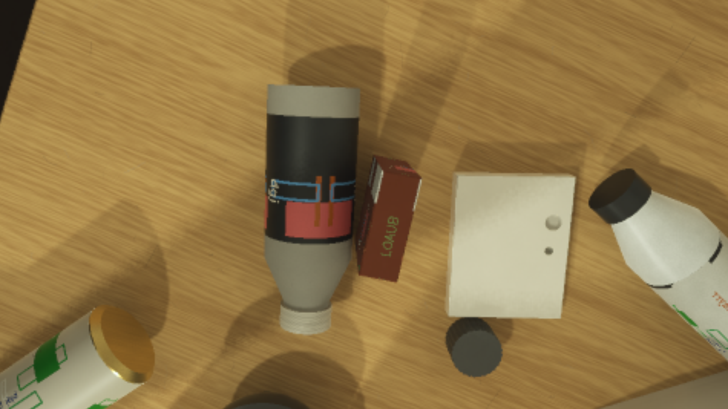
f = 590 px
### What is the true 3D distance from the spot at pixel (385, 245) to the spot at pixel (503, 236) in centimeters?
10

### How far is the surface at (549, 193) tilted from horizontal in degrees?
0

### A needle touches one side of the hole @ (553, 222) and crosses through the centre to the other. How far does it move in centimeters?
1

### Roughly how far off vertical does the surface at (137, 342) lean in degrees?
0

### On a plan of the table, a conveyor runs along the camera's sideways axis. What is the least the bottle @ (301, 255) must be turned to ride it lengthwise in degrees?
87

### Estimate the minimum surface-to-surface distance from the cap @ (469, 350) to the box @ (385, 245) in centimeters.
7

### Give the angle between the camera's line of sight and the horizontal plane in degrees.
79

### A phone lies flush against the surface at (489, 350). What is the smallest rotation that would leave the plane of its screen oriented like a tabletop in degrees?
0

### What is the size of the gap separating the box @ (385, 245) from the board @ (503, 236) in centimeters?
3

